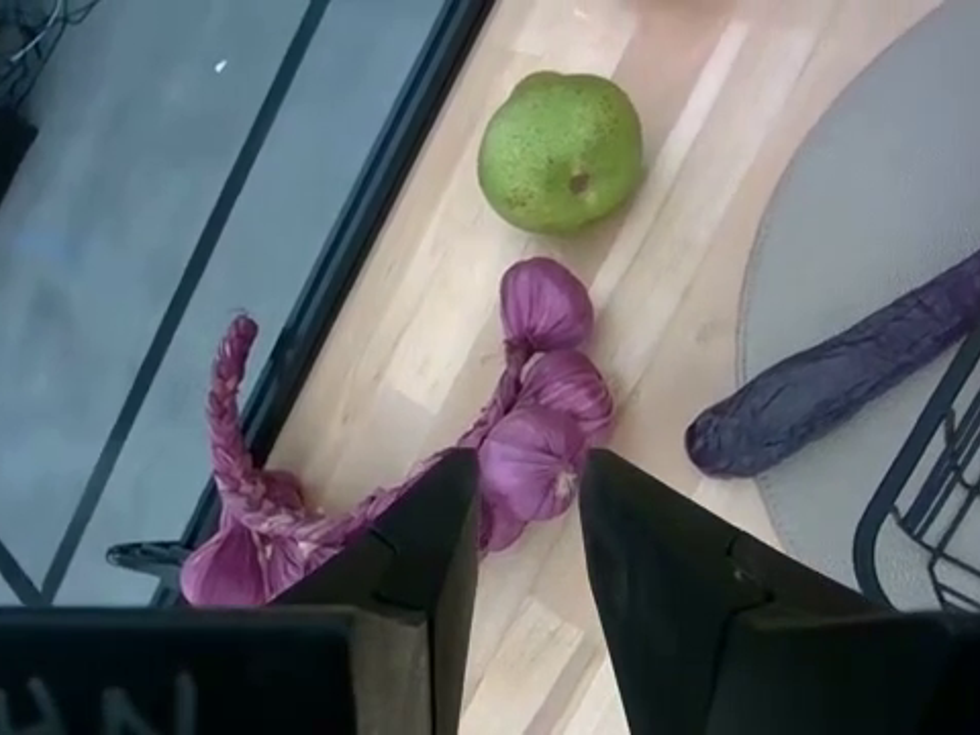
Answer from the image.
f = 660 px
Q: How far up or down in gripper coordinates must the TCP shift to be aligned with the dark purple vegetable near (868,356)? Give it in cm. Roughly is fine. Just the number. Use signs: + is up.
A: -3
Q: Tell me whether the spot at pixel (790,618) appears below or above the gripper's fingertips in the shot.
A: below
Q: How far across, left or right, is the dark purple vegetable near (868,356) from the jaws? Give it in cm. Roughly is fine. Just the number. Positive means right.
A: 15
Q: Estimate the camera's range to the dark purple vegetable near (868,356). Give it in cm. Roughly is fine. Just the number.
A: 26
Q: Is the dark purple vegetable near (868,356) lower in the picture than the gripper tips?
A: no
